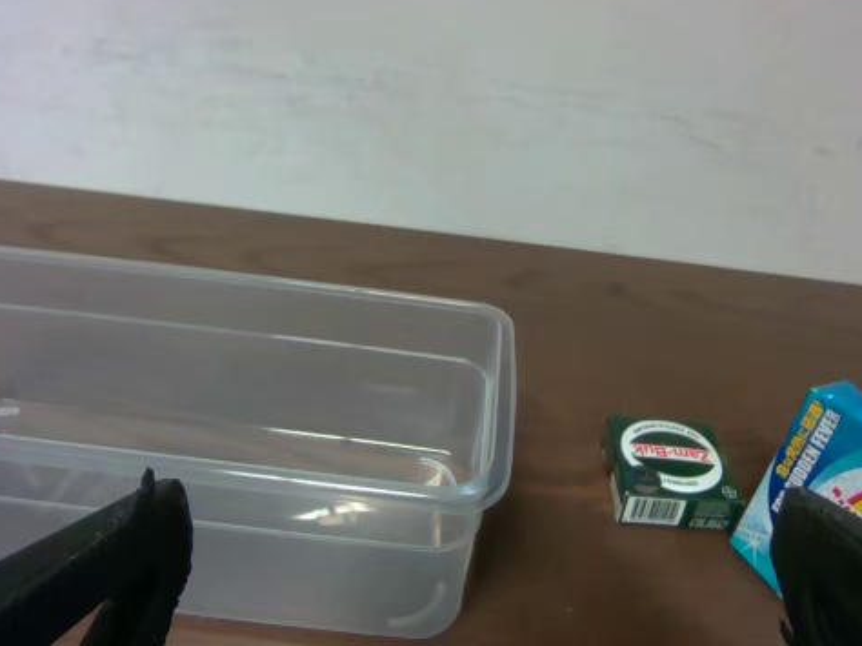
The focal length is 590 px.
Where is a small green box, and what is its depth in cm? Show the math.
Location: (673, 488)
Edge pixels: (605, 468), (732, 478)
Span in pixels = √((732 − 605)² + (478 − 468)²) = 127 px
Physical span ≈ 6.7 cm
Distance = focal length × physical span ÷ span in pixels = 590 × 6.7 ÷ 127 = 31.1 cm
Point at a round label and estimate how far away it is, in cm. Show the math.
Location: (664, 446)
Edge pixels: (633, 425), (716, 485)
Span in pixels = √((716 − 633)² + (485 − 425)²) = 102 px
Physical span ≈ 5.4 cm
Distance = focal length × physical span ÷ span in pixels = 590 × 5.4 ÷ 102 = 31.2 cm
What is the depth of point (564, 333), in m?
0.470
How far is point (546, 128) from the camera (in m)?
0.539
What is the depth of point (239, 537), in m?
0.218
